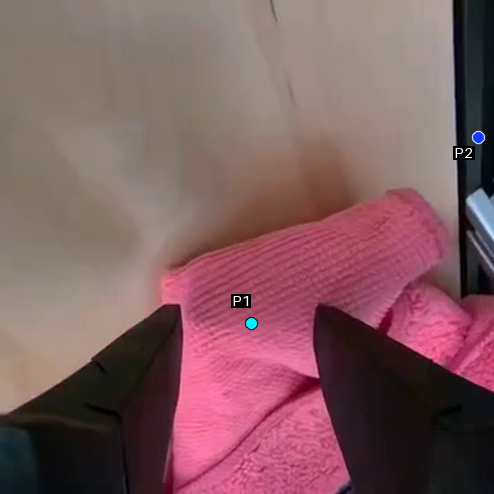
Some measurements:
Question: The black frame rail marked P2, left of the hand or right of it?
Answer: Right, no doubt.

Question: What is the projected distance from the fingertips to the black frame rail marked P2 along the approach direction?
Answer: Close to 2 in.

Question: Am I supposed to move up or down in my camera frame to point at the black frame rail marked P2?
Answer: It's up.

